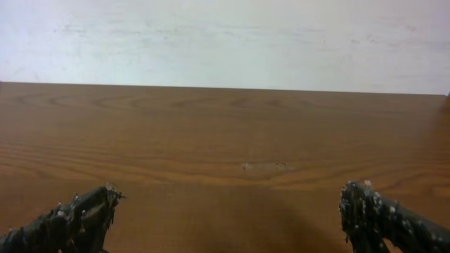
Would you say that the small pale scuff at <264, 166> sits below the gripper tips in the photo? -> No
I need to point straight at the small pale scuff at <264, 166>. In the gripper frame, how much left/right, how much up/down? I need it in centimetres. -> 6.3 centimetres to the right / 13.7 centimetres down
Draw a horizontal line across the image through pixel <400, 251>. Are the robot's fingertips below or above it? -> Above
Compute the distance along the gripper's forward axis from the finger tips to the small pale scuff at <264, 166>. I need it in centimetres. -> Around 22.8 centimetres
